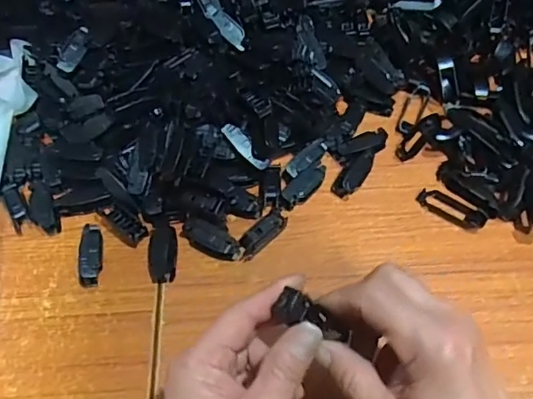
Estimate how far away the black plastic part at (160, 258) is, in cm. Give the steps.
Endpoints: (162, 225), (162, 283)
Real size ≈ 4.7 cm
Size in the image = 283 − 225 = 58 px
Focal length ≈ 530 px
Distance = focal length × real size ÷ size in the image = 530 × 4.7 ÷ 58 = 42.9 cm
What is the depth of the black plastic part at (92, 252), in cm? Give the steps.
Endpoints: (91, 224), (89, 287)
Real size ≈ 5.0 cm
Size in the image = √((91 − 89)² + (287 − 224)²) = 63 px
Distance = focal length × real size ÷ size in the image = 530 × 5.0 ÷ 63 = 42.1 cm
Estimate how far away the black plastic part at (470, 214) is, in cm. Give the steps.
Endpoints: (418, 194), (484, 226)
Real size ≈ 6.2 cm
Size in the image = √((484 − 418)² + (226 − 194)²) = 73 px
Distance = focal length × real size ÷ size in the image = 530 × 6.2 ÷ 73 = 45.0 cm
